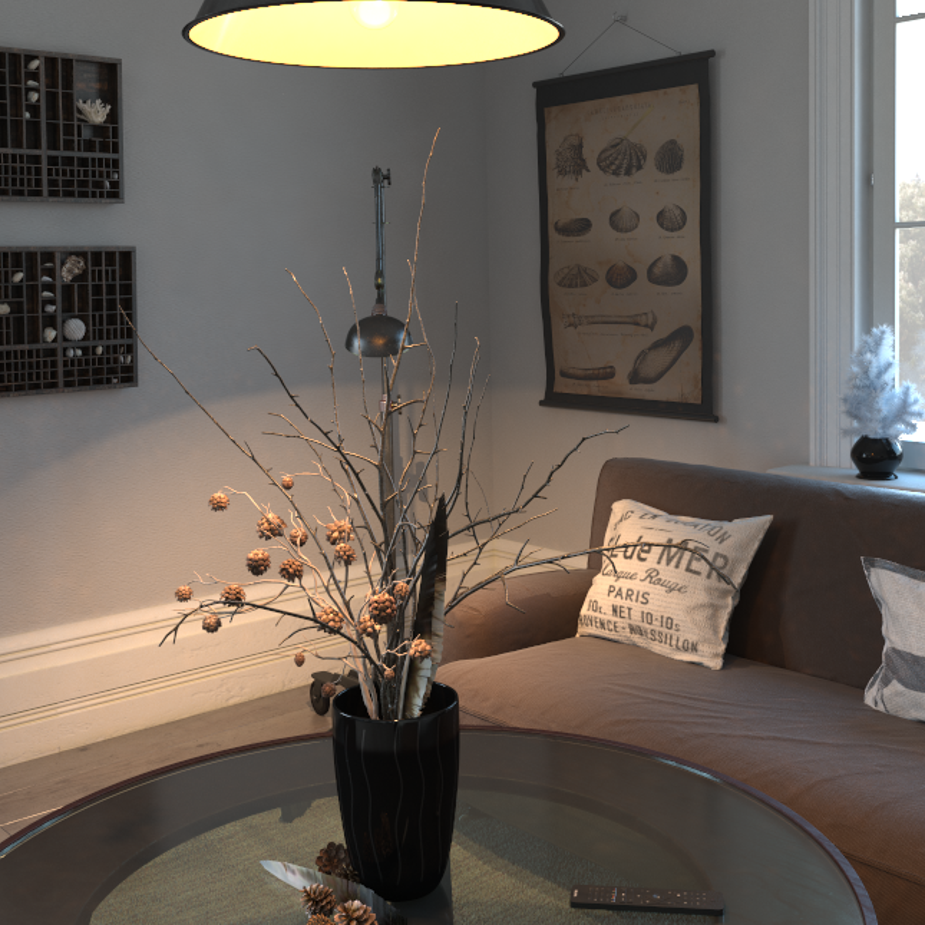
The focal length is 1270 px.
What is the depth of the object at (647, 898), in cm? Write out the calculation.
Endpoints: (570, 895), (724, 904)
Actual size ≈ 21.1 cm
Size in pixels = √((724 − 570)² + (904 − 895)²) = 154 px
Depth = focal length × actual size ÷ size in pixels = 1270 × 21.1 ÷ 154 = 174.0 cm
